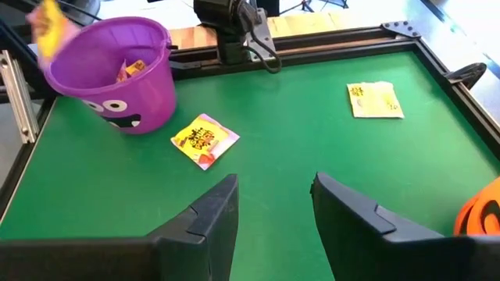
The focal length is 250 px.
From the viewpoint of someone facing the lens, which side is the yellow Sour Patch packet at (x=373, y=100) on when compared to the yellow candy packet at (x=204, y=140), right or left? left
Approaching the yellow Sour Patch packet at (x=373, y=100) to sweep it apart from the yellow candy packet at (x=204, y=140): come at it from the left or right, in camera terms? left
